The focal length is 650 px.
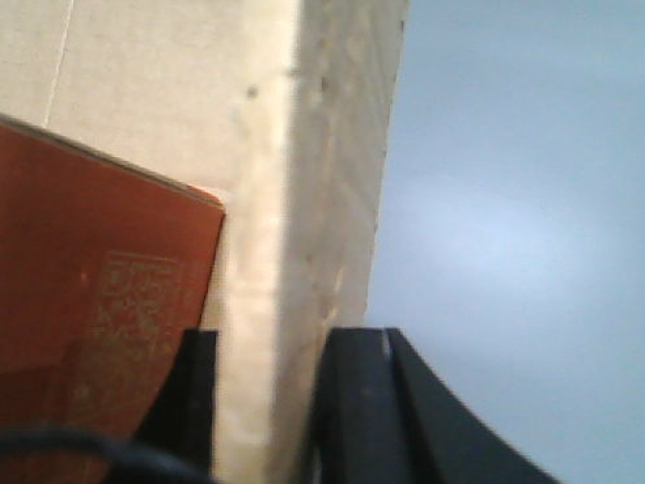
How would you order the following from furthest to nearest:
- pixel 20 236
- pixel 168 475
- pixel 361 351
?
pixel 20 236 > pixel 361 351 > pixel 168 475

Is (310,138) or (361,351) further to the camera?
(361,351)

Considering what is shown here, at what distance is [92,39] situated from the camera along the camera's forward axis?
0.28m

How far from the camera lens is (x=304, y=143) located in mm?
81

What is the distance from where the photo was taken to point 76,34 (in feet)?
0.94

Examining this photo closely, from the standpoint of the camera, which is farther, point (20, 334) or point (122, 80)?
point (122, 80)

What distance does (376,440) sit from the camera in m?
0.09

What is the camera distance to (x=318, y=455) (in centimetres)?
10.2

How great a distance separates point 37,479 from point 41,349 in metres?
0.05

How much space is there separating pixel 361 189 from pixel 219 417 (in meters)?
0.08

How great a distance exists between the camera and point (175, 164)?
277 mm

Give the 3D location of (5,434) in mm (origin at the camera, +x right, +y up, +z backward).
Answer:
(-76, -46, -155)

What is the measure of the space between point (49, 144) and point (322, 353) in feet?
0.29

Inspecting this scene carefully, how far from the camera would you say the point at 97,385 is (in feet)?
0.64

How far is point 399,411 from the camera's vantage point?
0.10m

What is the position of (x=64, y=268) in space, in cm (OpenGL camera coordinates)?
(-6.5, -0.7, -16.1)

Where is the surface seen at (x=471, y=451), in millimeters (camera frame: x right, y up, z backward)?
(18, -25, -80)

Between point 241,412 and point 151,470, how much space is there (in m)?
0.01

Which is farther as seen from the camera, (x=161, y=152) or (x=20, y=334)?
(x=161, y=152)

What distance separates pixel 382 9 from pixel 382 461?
0.328 feet

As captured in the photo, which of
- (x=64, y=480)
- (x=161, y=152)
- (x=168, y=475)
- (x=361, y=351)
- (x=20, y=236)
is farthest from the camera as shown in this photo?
(x=161, y=152)

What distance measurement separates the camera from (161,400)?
0.312ft
